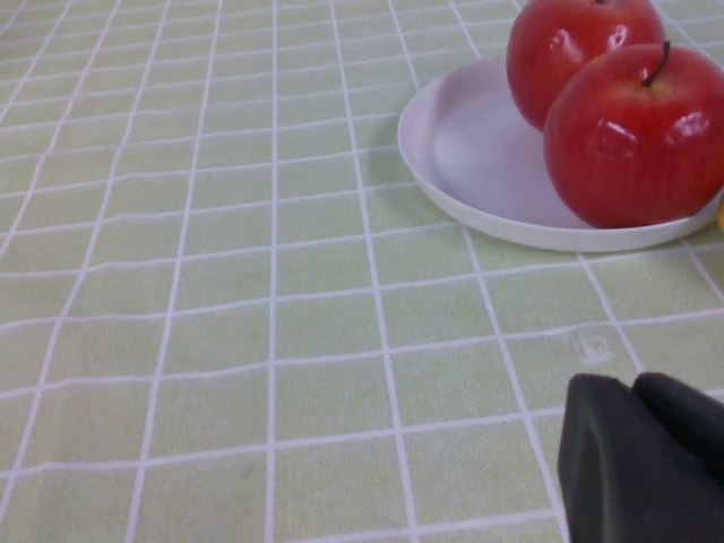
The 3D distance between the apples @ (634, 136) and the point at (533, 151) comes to 11 cm.
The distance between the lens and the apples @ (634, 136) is 28 cm.
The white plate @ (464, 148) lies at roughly 39 cm from the camera.
